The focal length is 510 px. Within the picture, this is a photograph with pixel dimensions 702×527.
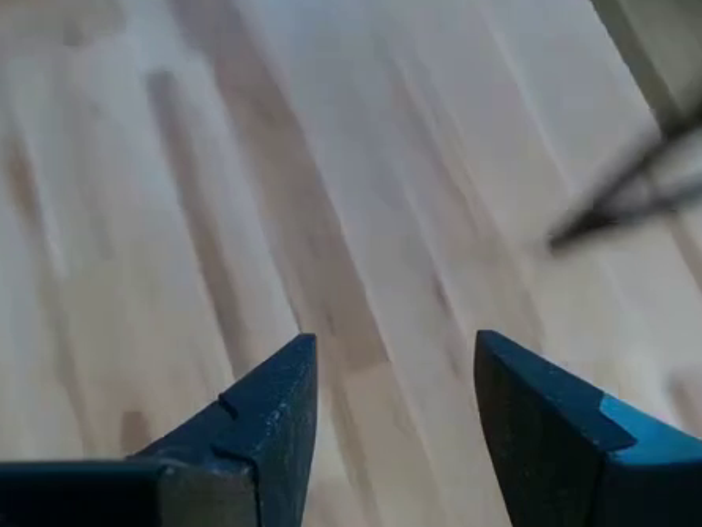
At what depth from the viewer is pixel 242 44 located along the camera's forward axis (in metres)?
0.346

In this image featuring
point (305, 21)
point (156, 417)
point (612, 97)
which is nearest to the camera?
point (156, 417)

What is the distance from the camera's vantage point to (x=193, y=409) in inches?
11.71

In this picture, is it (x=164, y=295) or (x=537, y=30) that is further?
(x=537, y=30)

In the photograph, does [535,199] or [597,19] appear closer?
[535,199]

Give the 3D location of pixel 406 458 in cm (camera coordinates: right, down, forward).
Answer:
(3.1, 10.9, 28.6)

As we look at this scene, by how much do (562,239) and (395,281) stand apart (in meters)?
0.103

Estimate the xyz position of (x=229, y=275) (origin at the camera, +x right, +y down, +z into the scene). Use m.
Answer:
(-0.074, 0.007, 0.313)

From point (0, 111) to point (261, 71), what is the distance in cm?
18.1

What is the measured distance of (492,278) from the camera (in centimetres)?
30.4

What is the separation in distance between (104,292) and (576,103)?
0.319 meters

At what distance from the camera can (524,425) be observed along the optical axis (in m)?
0.080

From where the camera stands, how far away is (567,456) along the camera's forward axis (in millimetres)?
68

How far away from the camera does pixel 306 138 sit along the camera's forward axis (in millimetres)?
329

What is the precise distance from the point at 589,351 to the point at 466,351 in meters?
0.070

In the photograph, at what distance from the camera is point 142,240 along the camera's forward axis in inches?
12.63

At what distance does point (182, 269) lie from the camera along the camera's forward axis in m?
0.315

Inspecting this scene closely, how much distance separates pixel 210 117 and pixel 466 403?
0.240 meters

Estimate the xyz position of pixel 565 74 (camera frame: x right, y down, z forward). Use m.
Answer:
(0.138, -0.121, 0.328)

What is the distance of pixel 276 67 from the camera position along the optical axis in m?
0.341

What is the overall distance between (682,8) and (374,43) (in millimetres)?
202

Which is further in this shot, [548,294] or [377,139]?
[377,139]

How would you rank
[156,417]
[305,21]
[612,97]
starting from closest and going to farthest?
[156,417]
[612,97]
[305,21]
